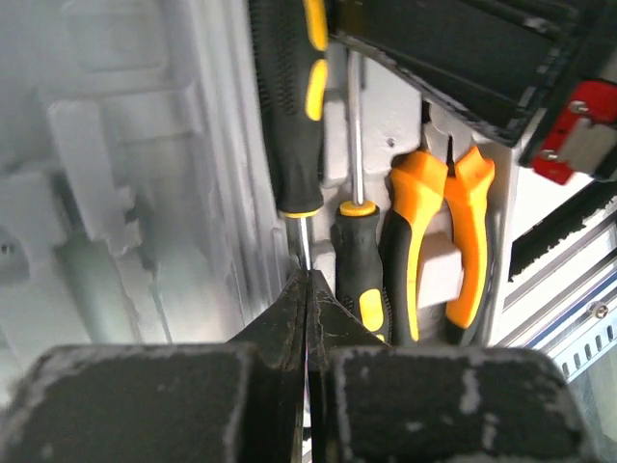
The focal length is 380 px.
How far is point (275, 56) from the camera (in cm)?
11.4
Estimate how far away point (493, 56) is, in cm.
8.2
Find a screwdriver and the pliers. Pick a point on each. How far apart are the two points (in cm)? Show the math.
Screwdriver: pixel (287, 28), depth ≈ 11.1 cm
Pliers: pixel (448, 169), depth ≈ 15.9 cm
Offset in the image plane ≈ 7.4 cm
Depth offset = 15.9 - 11.1 = 4.8 cm
Total distance = √(offset in the image plane² + depth offset²) = √(7.4² + 4.8²) = 8.8 cm
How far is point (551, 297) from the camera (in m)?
0.244
